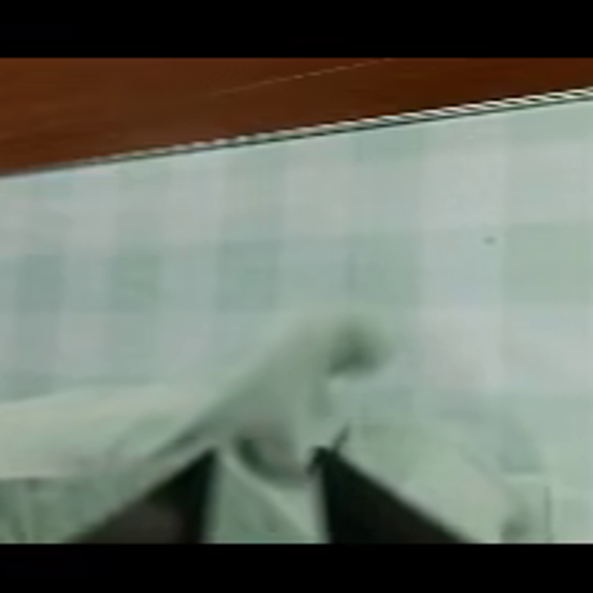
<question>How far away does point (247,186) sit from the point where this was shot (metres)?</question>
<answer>0.389 metres</answer>
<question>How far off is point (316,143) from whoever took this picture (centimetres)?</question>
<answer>37.6 centimetres</answer>
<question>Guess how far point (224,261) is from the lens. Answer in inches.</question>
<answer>15.2 inches</answer>
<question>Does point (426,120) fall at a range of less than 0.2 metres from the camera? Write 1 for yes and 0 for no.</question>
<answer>0</answer>
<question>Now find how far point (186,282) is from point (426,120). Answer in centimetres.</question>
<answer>16.1 centimetres</answer>
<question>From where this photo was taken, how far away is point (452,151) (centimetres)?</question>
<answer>34.3 centimetres</answer>
